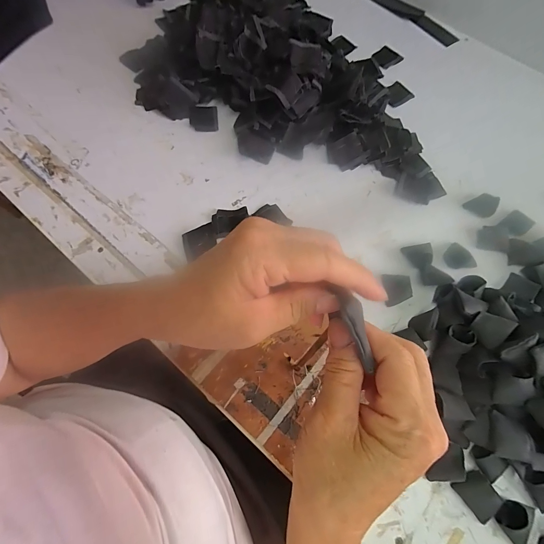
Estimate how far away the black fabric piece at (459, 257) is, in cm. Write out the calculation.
Opposite edges: (442, 257), (473, 257)
Actual size ≈ 4.5 cm
Size in the image = 473 − 442 = 31 px
Focal length ≈ 310 px
Distance from the camera = focal length × actual size ÷ size in the image = 310 × 4.5 ÷ 31 = 45.0 cm
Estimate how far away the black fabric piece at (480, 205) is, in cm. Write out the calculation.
Opposite edges: (462, 205), (498, 205)
Actual size ≈ 5.5 cm
Size in the image = 498 − 462 = 36 px
Distance from the camera = focal length × actual size ÷ size in the image = 310 × 5.5 ÷ 36 = 47.4 cm
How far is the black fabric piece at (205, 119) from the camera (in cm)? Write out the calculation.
Opposite edges: (189, 119), (218, 119)
Actual size ≈ 4.9 cm
Size in the image = 218 − 189 = 29 px
Distance from the camera = focal length × actual size ÷ size in the image = 310 × 4.9 ÷ 29 = 52.4 cm
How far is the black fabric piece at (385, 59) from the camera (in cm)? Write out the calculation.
Opposite edges: (379, 66), (397, 52)
Actual size ≈ 4.4 cm
Size in the image = √((397 − 379)² + (66 − 52)²) = 23 px
Distance from the camera = focal length × actual size ÷ size in the image = 310 × 4.4 ÷ 23 = 59.3 cm
